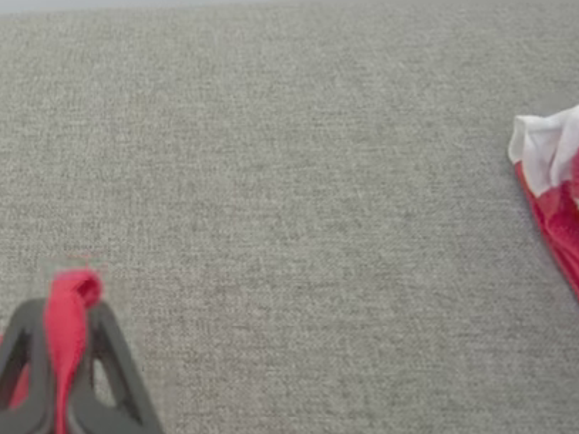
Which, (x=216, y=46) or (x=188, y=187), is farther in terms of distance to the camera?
(x=216, y=46)

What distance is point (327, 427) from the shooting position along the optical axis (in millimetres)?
157

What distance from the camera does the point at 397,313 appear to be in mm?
182

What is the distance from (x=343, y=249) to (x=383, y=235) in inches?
0.48

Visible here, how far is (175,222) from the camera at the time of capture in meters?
0.197

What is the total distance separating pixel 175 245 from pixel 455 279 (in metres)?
0.071

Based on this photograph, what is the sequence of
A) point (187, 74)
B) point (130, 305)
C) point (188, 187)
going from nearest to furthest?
point (130, 305) → point (188, 187) → point (187, 74)

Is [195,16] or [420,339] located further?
[195,16]

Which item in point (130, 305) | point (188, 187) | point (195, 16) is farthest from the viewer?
point (195, 16)

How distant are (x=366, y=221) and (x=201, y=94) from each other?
0.256ft

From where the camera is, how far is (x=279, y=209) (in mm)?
205

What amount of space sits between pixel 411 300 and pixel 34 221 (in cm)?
10.2

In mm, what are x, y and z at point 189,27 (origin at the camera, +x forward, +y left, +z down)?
(289, 40, -75)

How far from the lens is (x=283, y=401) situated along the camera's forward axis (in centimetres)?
15.9

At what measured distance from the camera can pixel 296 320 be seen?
177 mm

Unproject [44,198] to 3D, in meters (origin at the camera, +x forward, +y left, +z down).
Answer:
(0.199, 0.071, -0.007)

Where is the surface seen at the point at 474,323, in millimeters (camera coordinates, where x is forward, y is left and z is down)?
(183, -43, 26)

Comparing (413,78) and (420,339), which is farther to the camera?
(413,78)

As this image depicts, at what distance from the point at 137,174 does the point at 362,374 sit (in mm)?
90

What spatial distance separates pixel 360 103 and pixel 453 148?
3.4 cm

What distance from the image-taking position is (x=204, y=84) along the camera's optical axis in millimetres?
251

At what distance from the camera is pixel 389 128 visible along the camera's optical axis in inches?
9.35

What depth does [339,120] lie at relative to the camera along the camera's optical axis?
0.239m
